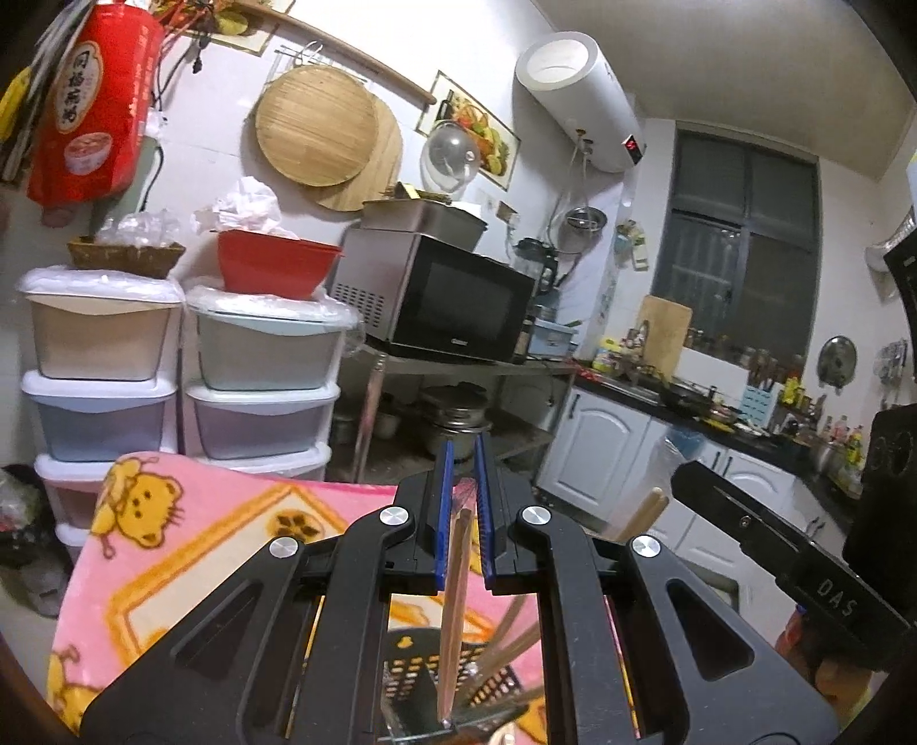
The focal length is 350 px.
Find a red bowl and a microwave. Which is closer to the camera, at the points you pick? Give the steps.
Red bowl: pixel (256, 262), depth ≈ 56.6 cm
Microwave: pixel (422, 293), depth ≈ 80.2 cm
Compare the depths: 56.6 < 80.2
Closer to the camera: red bowl
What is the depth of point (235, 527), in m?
0.41
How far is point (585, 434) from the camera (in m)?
1.65
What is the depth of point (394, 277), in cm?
79.5
